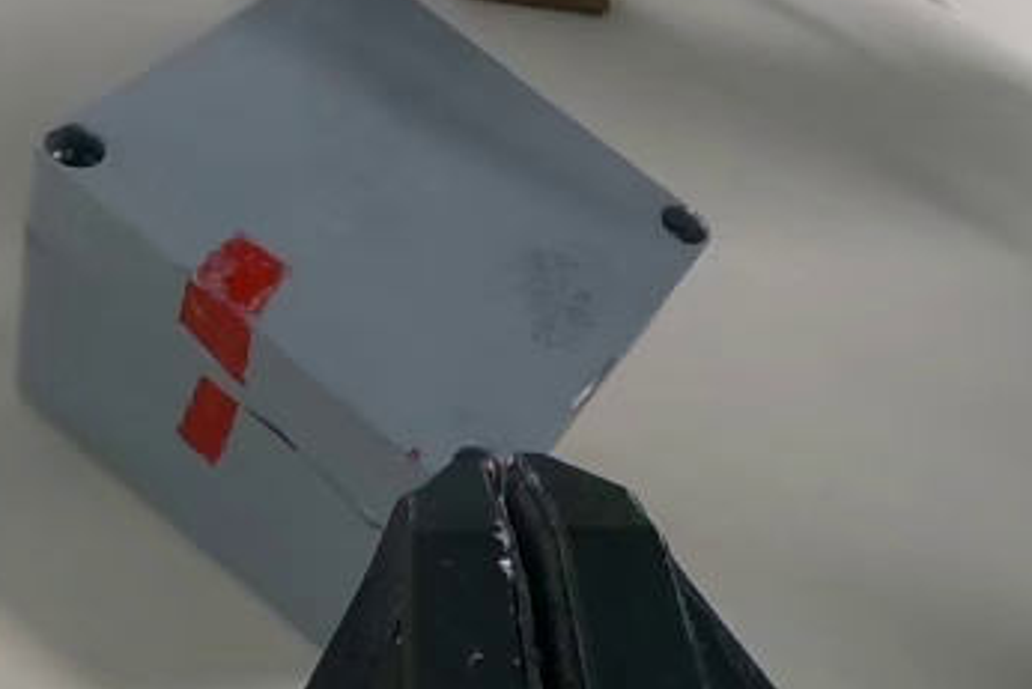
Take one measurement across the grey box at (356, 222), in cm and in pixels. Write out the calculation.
Actual size ≈ 8.7 cm
Endpoints: (135, 487), (493, 59)
Size in the image = √((493 - 135)² + (487 - 59)²) = 558 px
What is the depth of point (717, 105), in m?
0.297
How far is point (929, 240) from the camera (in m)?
0.298
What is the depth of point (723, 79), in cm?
30.5
